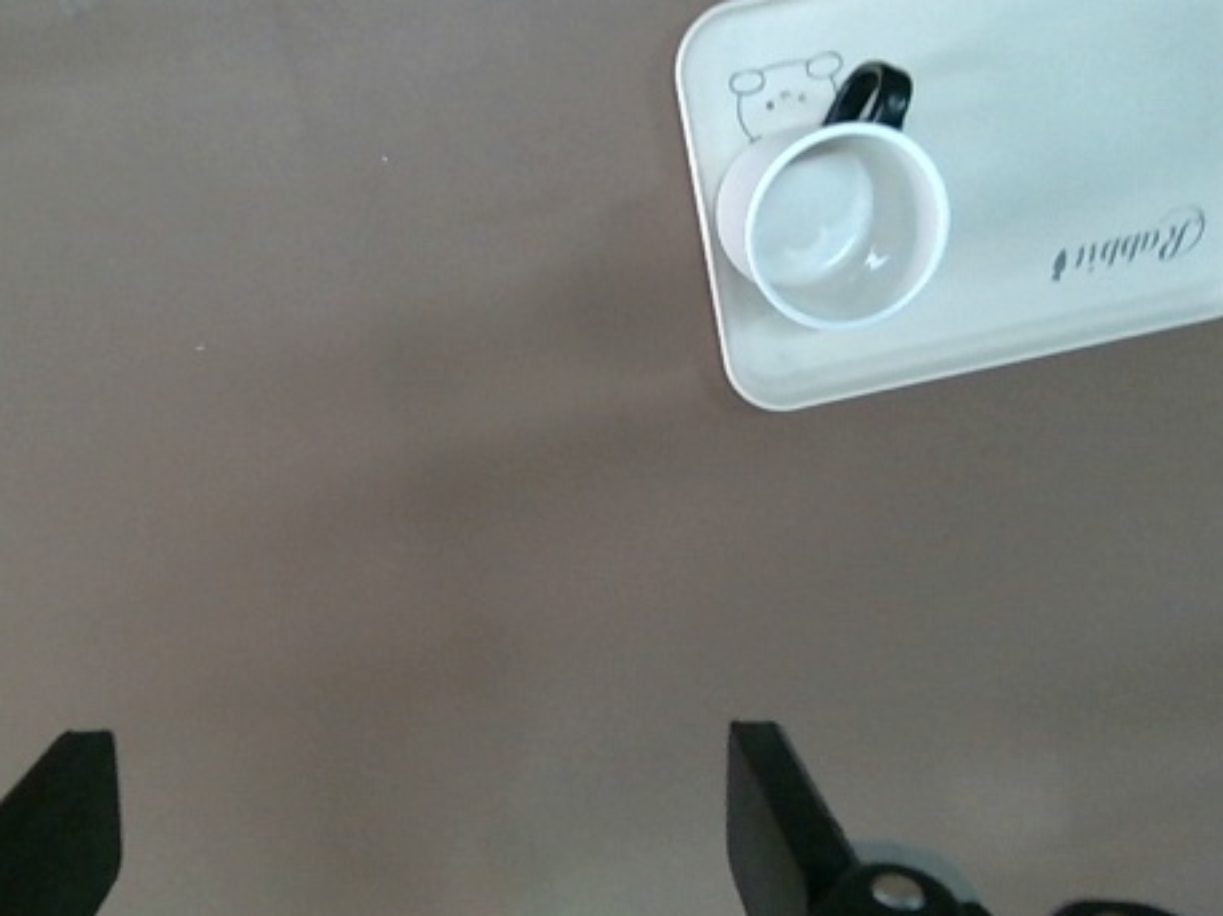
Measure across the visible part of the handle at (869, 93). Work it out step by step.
True size ≈ 3.4 cm
Endpoints: (840, 92), (910, 95)
Size in the image = √((910 - 840)² + (95 - 92)²) = 70 px
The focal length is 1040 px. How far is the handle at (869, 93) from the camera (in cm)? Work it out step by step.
Depth = focal length · true size / size in the image = 1040 · 3.4 / 70 = 50.5 cm
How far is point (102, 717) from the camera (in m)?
0.617
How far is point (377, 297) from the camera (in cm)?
56.1
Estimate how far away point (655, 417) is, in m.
0.582
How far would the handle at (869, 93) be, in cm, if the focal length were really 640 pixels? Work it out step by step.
Depth = focal length · true size / size in the image = 640 · 3.4 / 70 = 31.1 cm
